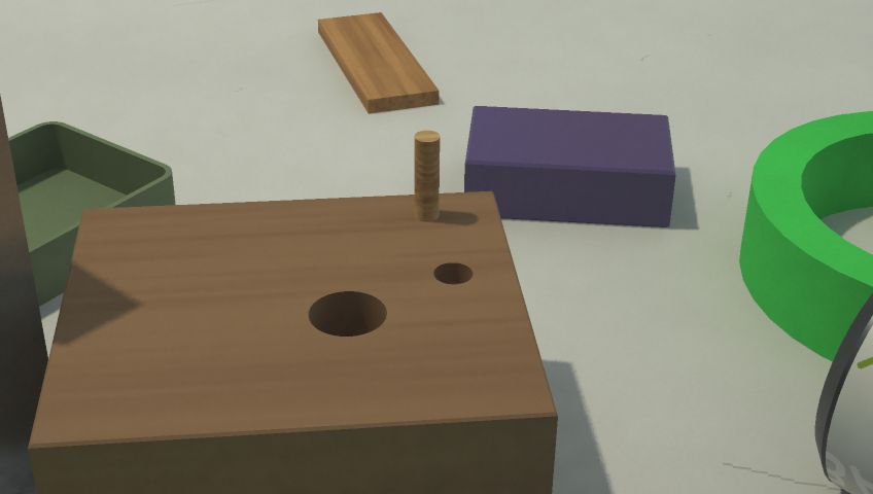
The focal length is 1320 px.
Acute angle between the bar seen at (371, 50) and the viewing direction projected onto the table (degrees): 18
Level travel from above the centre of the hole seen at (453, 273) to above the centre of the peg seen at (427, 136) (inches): 0.9
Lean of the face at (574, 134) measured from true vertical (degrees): 90
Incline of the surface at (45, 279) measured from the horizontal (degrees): 90
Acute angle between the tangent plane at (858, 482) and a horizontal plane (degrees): 67
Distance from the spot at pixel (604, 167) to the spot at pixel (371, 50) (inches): 4.9
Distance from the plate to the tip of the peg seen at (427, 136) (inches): 0.7
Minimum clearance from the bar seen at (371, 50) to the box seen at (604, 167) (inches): 1.5
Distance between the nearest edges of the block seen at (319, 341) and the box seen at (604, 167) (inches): 2.5
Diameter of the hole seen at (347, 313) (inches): 0.6
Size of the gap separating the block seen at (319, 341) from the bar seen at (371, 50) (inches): 5.1
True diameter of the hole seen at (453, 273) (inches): 0.3
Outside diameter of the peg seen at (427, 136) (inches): 0.2
